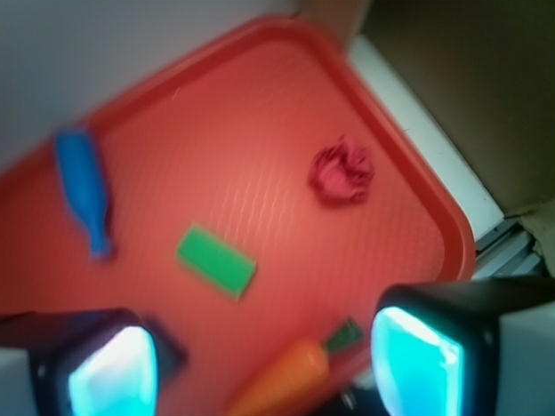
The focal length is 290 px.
> Point (504, 12) closer than 10 centimetres to the lens?
nope
> Camera distance of point (189, 60)? I need it in centimeters. Don't use digits.
twenty-seven centimetres
> Find the real distance, not the image one, between point (44, 205) and point (147, 16). I need it in centimeters. Don't use digits.
nineteen centimetres
> Point (479, 21) closer than point (498, 183)?
yep
> From this vantage point, how far off is point (115, 252)? I need it in centimeters. Don't use digits.
twenty-four centimetres
> Give me the depth of point (44, 205). I need it in centimeters. Don't use digits.
twenty-five centimetres
> What's the range from the camera to point (147, 16)? I need it in centimeters. Don't use digits.
twenty-three centimetres
> Give an estimate of the distance between point (504, 12) and point (115, 252). I need it in centimeters. Don't use digits.
thirty-four centimetres
